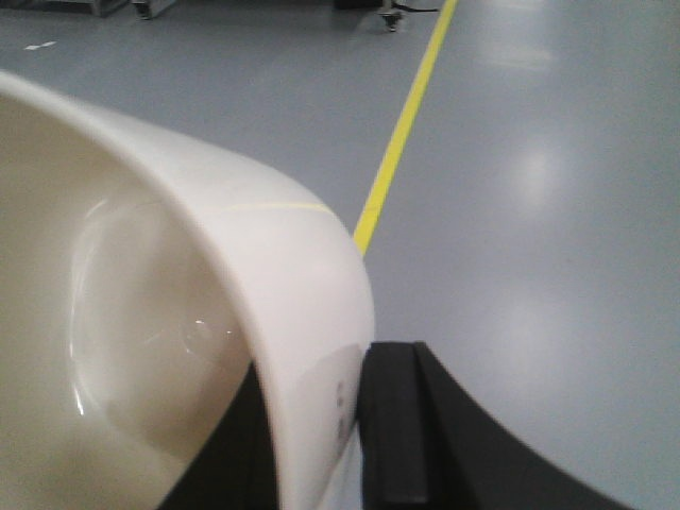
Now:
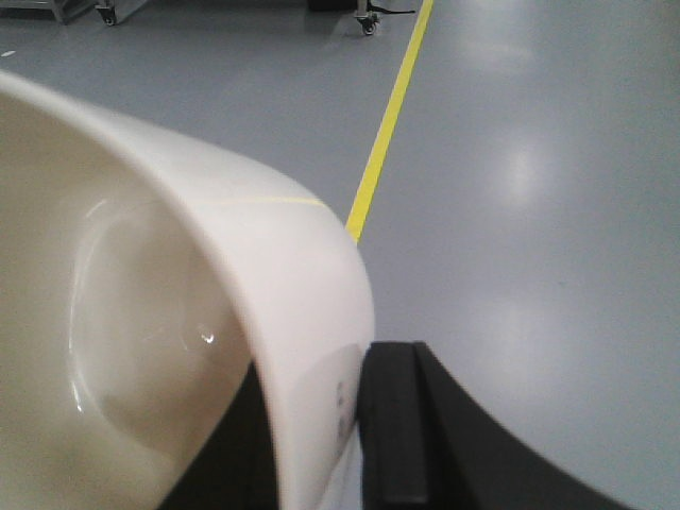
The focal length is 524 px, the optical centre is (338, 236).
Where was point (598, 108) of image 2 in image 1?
[615, 105]
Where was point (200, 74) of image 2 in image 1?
[227, 67]
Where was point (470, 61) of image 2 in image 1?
[489, 58]
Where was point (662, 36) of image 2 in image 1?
out of view
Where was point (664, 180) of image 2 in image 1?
[677, 174]
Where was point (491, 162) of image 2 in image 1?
[507, 153]
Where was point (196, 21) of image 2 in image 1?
[224, 17]
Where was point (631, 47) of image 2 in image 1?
[650, 47]
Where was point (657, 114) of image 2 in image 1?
[672, 112]
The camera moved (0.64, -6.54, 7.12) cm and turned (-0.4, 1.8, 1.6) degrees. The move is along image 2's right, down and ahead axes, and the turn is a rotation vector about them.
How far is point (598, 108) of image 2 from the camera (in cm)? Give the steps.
In image 1: (615, 105)
Lens distortion: small
Corrected for the turn = (615, 105) rotated by (0.4, -1.8, -1.6) degrees = (591, 96)
Shift in y = 96 − 108 = -12 px
Pixels from centre = 96 − 236 = -140 px
Depth = (focal length × move down − pixels from centre × move ahead) / shift = (524 × (-6.54) − (-140) × 7.12) / (-12) = (-3426.96 − (-996.8)) / (-12) = -2430.16 / (-12) = 202.5 cm
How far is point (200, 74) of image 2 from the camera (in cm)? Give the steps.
In image 1: (227, 67)
Lens distortion: small
Corrected for the turn = (227, 67) rotated by (0.4, -1.8, -1.6) degrees = (205, 65)
Shift in y = 65 − 74 = -9 px, too small to triangulate
Estimated depth ≈ 234.1 cm
